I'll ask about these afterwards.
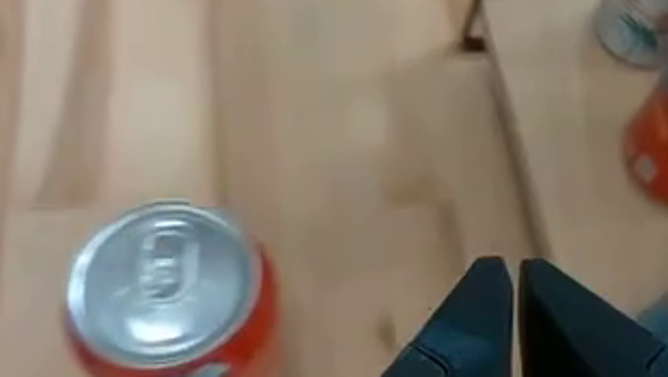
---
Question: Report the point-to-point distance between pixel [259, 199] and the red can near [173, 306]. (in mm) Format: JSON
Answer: {"estimate_mm": 157}

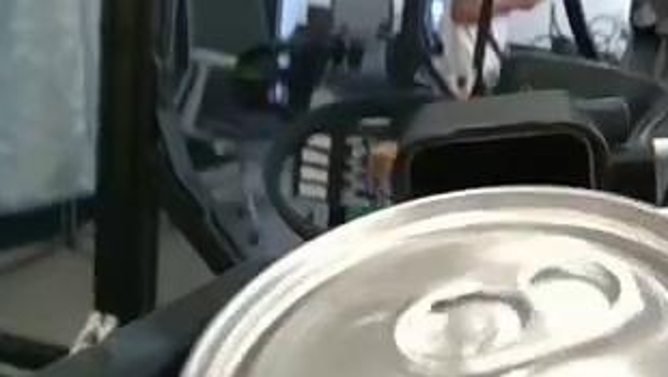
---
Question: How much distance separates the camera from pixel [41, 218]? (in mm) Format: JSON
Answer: {"estimate_mm": 2916}

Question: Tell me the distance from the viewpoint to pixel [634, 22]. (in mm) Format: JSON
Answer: {"estimate_mm": 333}

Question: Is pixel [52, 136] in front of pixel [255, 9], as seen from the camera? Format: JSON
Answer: {"estimate": true}

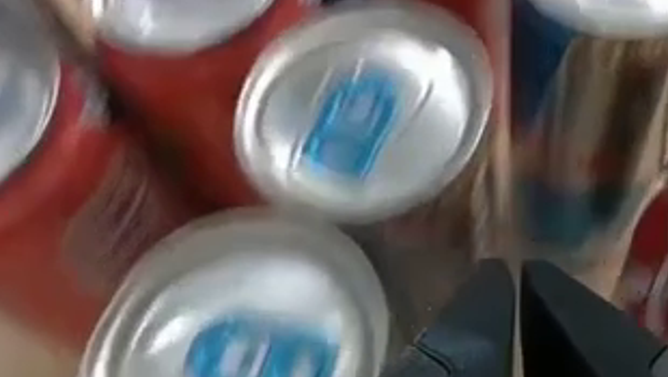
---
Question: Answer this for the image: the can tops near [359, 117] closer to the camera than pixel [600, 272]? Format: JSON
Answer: {"estimate": true}

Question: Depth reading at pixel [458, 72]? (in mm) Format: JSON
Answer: {"estimate_mm": 145}

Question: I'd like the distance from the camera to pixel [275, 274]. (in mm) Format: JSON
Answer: {"estimate_mm": 131}

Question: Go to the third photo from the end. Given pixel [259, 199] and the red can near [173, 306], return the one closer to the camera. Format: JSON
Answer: {"estimate": "red can near [173, 306]"}

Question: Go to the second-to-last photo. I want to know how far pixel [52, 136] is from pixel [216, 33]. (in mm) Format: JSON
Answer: {"estimate_mm": 982}

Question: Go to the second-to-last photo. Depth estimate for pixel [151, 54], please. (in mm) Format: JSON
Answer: {"estimate_mm": 491}

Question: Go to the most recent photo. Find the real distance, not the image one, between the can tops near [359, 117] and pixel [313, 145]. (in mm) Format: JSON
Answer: {"estimate_mm": 11}

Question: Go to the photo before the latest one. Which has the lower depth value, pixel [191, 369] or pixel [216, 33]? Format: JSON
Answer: {"estimate": "pixel [191, 369]"}

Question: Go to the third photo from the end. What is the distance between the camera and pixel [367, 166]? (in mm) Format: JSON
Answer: {"estimate_mm": 384}

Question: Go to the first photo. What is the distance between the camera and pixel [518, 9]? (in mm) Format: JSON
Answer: {"estimate_mm": 385}

